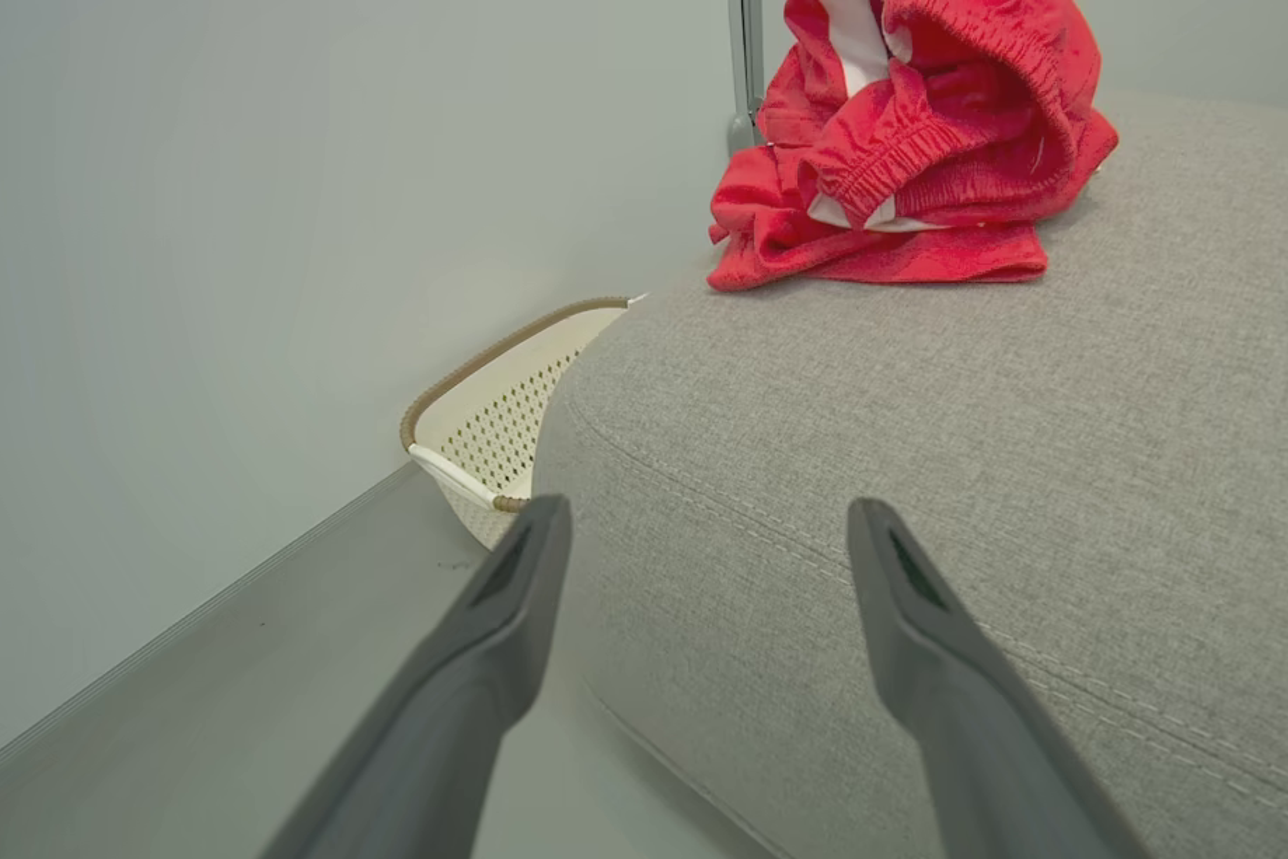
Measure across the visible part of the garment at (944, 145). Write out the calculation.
Physical size ~ 16.2 cm
Opposite edges: (765, 145), (1114, 145)
Size in the image = 1114 - 765 = 349 px
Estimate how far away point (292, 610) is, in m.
0.584
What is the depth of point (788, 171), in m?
0.337
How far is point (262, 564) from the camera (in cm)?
62.6
